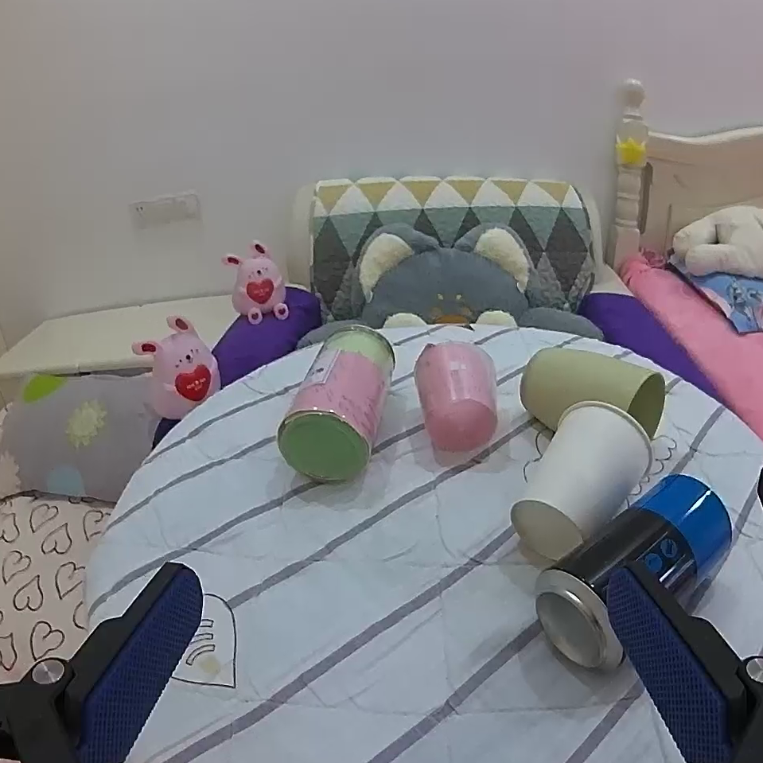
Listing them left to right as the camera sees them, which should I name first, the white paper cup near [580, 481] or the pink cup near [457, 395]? The pink cup
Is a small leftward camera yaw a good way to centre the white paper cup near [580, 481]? No
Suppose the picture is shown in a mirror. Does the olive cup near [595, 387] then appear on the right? No
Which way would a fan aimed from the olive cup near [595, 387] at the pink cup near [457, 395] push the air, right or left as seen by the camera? Left
